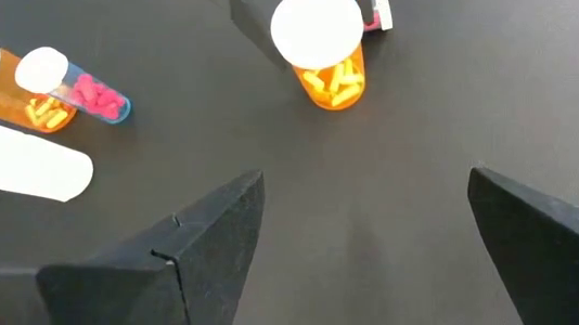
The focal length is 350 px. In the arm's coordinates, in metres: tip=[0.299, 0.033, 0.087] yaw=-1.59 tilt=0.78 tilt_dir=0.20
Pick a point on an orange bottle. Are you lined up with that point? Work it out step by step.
Orange bottle: at (31, 109)
Where the gripper would land, going straight down: (396, 227)
Error right in the picture ≈ -0.246 m
Error up in the picture ≈ 0.082 m
Picture right, in the arm's axes = (cos(yaw), sin(yaw)) = (cos(-1.59), sin(-1.59)) = (-0.019, -1.000)
Picture up, in the arm's axes = (-sin(yaw), cos(yaw)) = (1.000, -0.019)
Move = error right × picture right + error up × picture up = -0.246 × (-0.019, -1.000) + 0.082 × (1.000, -0.019) = (0.087, 0.244) m
New position = tip + move = (0.299, 0.033) + (0.087, 0.244) = (0.386, 0.277) m
Length of the move = √(0.087² + 0.244²) = 0.259 m
Lined up (within 0.02 m)? 0.259 ≥ 0.02, so no
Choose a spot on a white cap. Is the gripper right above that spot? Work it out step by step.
White cap: at (318, 25)
Where the gripper would land, going straight down: (396, 227)
Error right in the picture ≈ -0.029 m
Error up in the picture ≈ 0.087 m
Picture right, in the arm's axes = (cos(yaw), sin(yaw)) = (cos(-1.59), sin(-1.59)) = (-0.019, -1.000)
Picture up, in the arm's axes = (-sin(yaw), cos(yaw)) = (1.000, -0.019)
Move = error right × picture right + error up × picture up = -0.029 × (-0.019, -1.000) + 0.087 × (1.000, -0.019) = (0.088, 0.027) m
New position = tip + move = (0.299, 0.033) + (0.088, 0.027) = (0.387, 0.060) m
Length of the move = √(0.088² + 0.027²) = 0.092 m
Lined up (within 0.02 m)? 0.092 ≥ 0.02, so no
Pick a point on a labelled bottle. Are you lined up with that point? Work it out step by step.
Labelled bottle: at (48, 75)
Where the gripper would land, going straight down: (396, 227)
Error right in the picture ≈ -0.187 m
Error up in the picture ≈ 0.079 m
Picture right, in the arm's axes = (cos(yaw), sin(yaw)) = (cos(-1.59), sin(-1.59)) = (-0.019, -1.000)
Picture up, in the arm's axes = (-sin(yaw), cos(yaw)) = (1.000, -0.019)
Move = error right × picture right + error up × picture up = -0.187 × (-0.019, -1.000) + 0.079 × (1.000, -0.019) = (0.083, 0.185) m
New position = tip + move = (0.299, 0.033) + (0.083, 0.185) = (0.382, 0.218) m
Length of the move = √(0.083² + 0.185²) = 0.203 m
Lined up (within 0.02 m)? 0.203 ≥ 0.02, so no
